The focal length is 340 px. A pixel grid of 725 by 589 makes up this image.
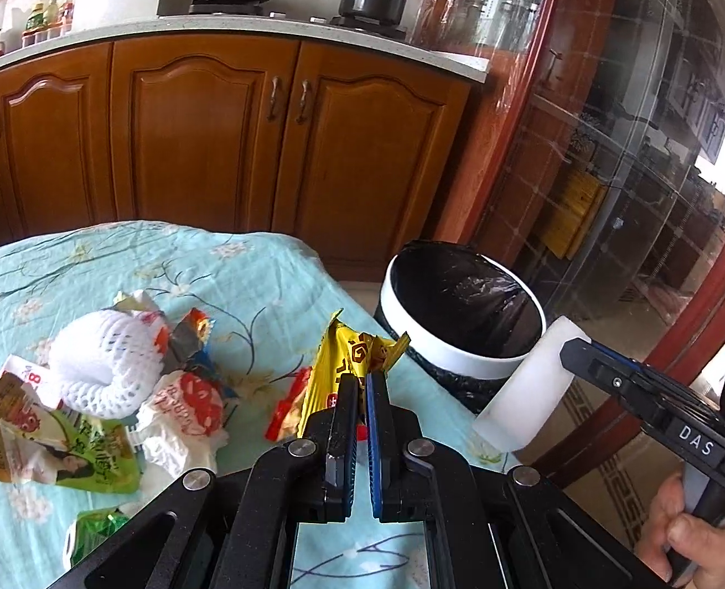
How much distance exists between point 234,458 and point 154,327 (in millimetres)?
114

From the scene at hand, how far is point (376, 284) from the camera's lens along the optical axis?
45.01 inches

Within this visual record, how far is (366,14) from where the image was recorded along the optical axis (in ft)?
2.433

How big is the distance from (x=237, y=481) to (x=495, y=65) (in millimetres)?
1060

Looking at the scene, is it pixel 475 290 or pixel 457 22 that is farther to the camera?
pixel 457 22

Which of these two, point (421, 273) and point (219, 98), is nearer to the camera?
point (421, 273)

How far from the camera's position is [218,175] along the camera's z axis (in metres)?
0.769

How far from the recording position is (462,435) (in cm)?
26.1

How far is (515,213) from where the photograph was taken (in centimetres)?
72.0

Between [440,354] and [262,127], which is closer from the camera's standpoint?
[440,354]

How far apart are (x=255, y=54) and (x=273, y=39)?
0.174 feet

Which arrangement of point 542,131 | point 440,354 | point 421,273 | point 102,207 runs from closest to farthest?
point 440,354 < point 421,273 < point 542,131 < point 102,207

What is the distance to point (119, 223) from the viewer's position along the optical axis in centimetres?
47.3

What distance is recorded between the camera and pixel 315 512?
6.6 centimetres

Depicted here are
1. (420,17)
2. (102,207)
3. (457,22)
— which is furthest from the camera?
(420,17)

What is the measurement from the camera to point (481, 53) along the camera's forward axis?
31.70 inches

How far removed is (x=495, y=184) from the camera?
78.2cm

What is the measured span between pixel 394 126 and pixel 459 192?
0.289m

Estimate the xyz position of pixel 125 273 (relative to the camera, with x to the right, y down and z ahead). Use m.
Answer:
(-0.264, -0.023, 0.315)

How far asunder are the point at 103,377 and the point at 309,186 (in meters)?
0.775

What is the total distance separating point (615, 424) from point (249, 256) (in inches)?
23.98

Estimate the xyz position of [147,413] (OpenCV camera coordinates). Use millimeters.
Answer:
(-121, 68, 157)

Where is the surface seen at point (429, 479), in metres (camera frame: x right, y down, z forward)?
(0.016, 0.043, 0.071)
